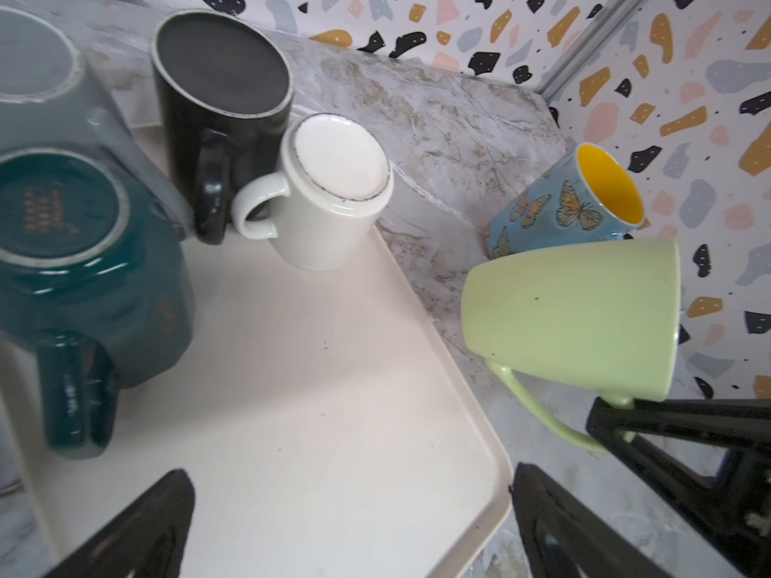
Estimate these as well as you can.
Q1. Are your fingers closer to the handle seen at (79, 386) or the black mug seen at (223, 79)?
A1. The jaws are nearer to one of the handle seen at (79, 386) and the black mug seen at (223, 79), namely the handle.

Q2. Distance from the jaw tips to the blue butterfly mug seen at (583, 203) along the approach axis in centimetres?
A2. Measured along the approach axis, the fingertips are short of the blue butterfly mug seen at (583, 203) by 21.3 cm.

Q3. What's the planar correction from the current tool axis to the blue butterfly mug seen at (583, 203) in centimetres?
A3. You point straight at the blue butterfly mug seen at (583, 203) after moving 19.1 cm to the right and 3.4 cm up.

